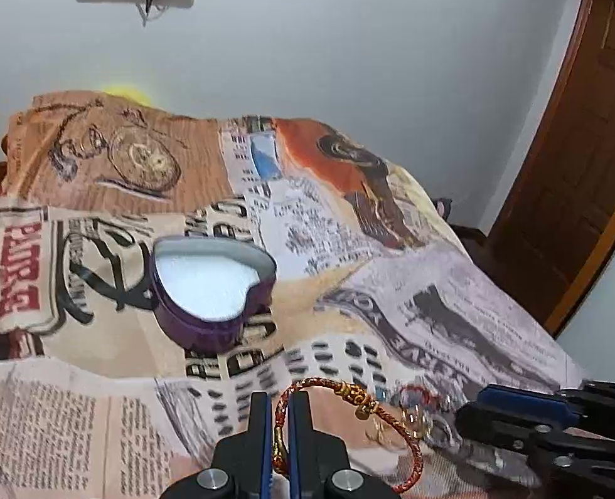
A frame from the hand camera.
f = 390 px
What's the depth of pixel column 522, row 269 in this frame?
1955 mm

Distance, pixel column 314, row 135 to pixel column 522, row 269?
1684 mm

Give an estimate of the distance between pixel column 417, row 80 and pixel column 240, row 474.
1815 mm

What's the as-the-crow-flies distance from pixel column 2, row 249 to pixel column 262, row 31?
1313 mm

